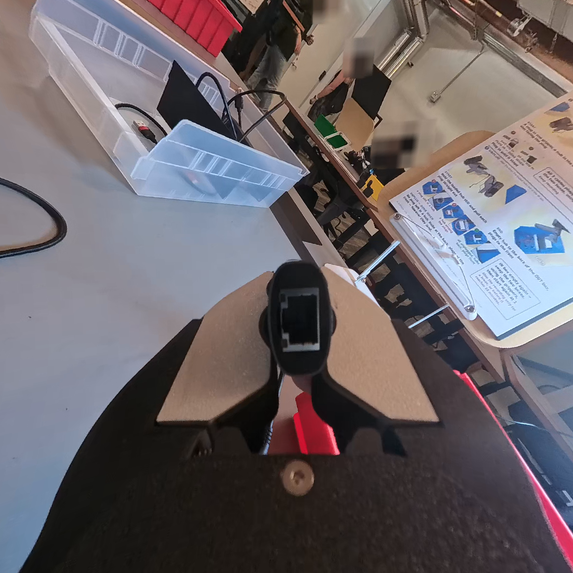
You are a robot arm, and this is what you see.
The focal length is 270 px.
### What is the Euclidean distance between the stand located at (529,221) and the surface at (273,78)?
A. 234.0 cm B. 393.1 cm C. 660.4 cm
B. 393.1 cm

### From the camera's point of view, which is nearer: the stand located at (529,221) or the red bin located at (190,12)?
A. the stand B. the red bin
A. the stand

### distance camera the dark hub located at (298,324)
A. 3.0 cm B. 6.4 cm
B. 6.4 cm

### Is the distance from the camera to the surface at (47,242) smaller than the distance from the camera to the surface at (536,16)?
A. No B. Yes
B. Yes

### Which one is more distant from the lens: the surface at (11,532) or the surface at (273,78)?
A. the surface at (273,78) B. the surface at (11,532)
A. the surface at (273,78)

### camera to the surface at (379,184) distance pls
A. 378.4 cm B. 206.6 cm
B. 206.6 cm

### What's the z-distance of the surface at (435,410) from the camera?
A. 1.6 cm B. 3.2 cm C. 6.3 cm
C. 6.3 cm

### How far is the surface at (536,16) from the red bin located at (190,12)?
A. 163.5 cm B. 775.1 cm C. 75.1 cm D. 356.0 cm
D. 356.0 cm

